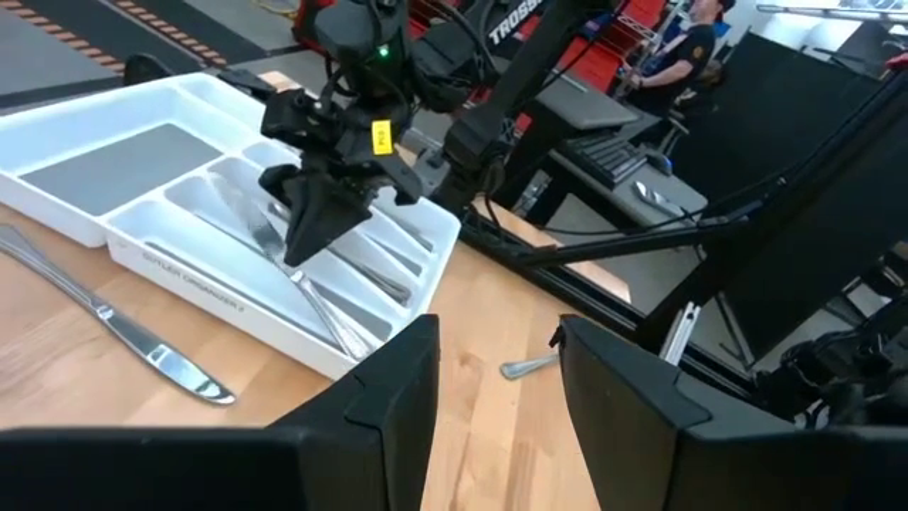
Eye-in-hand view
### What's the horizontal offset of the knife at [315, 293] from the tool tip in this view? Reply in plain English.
With respect to the gripper tips, the lateral displacement of the knife at [315, 293] is 5.6 in left.

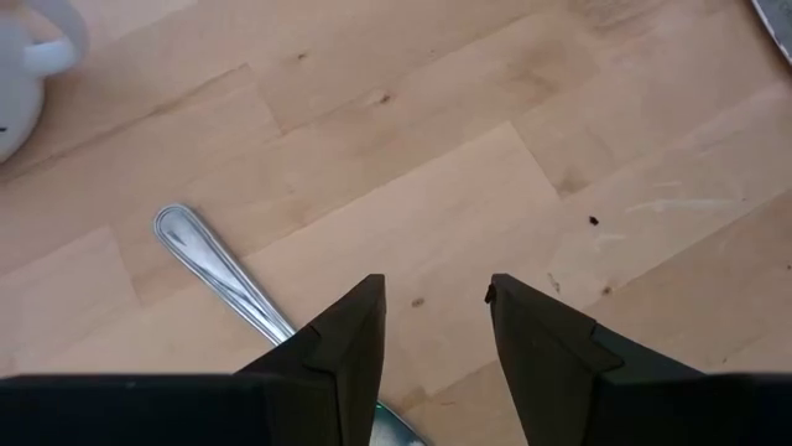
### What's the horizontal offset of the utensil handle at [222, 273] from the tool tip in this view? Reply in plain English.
With respect to the gripper tips, the lateral displacement of the utensil handle at [222, 273] is 3.6 in left.

